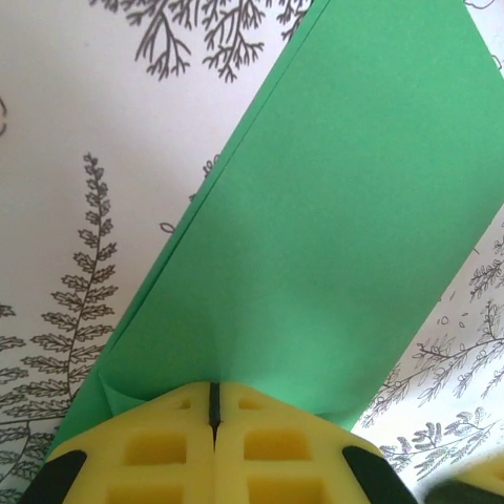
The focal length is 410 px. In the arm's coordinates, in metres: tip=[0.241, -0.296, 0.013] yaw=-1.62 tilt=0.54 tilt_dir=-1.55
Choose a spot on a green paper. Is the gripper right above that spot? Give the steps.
Green paper: pixel (339, 232)
Where the gripper would land: (210, 398)
Offset right in the picture ~ 0.034 m
Offset up in the picture ~ 0.035 m
Picture right, in the arm's axes = (cos(yaw), sin(yaw)) = (cos(-1.62), sin(-1.62)) = (-0.049, -0.999)
Picture up, in the arm's axes = (-sin(yaw), cos(yaw)) = (0.999, -0.049)
Move = offset right * picture right + offset up * picture up = 0.034 * (-0.049, -0.999) + 0.035 * (0.999, -0.049) = (0.033, -0.036) m
Target = tip + move = (0.241, -0.296) + (0.033, -0.036) = (0.274, -0.332) m
Length of the move = sqrt(0.033**2 + (-0.036)**2) = 0.049 m
Lined up (within 0.02 m)? 0.049 >= 0.02, so no
